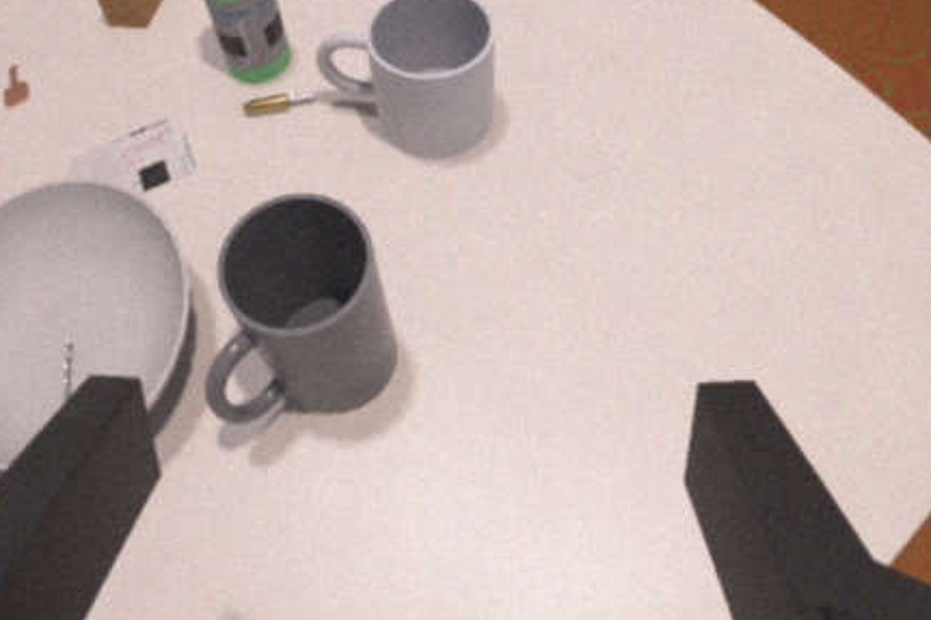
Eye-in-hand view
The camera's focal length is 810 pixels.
lateral gap from the jaws to point (506, 113) (mm; count left as positive):
-29
lateral gap from the jaws to the bowl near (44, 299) (mm; positive means left):
262
lateral gap from the jaws to the plug (mm; count left as positive):
127
lateral gap from the jaws to the mug near (301, 286) (mm; count left as positive):
88
lateral gap from the jaws to point (208, 610) (mm; count left as positive):
131
lateral gap from the jaws to point (685, 379) (mm; count left as positive):
-125
fingertip advance needed to reach the bowl (mm):
314
